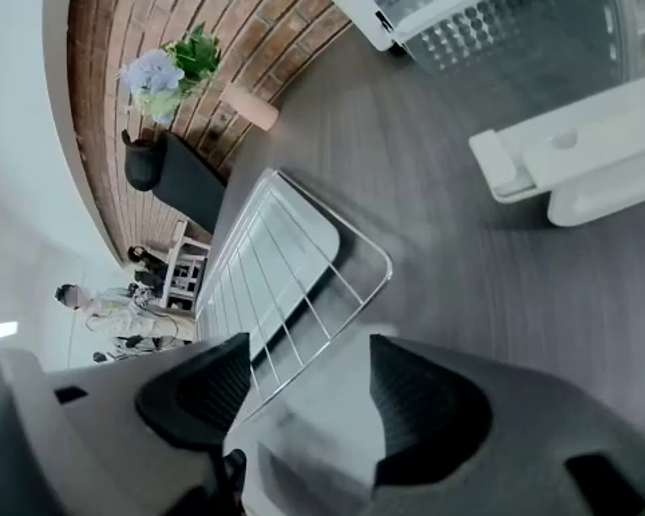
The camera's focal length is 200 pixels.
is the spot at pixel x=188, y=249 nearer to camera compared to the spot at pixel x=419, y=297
No

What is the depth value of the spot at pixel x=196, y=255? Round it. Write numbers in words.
One hundred twenty-seven centimetres

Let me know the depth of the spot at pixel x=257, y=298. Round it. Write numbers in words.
Twenty-four centimetres

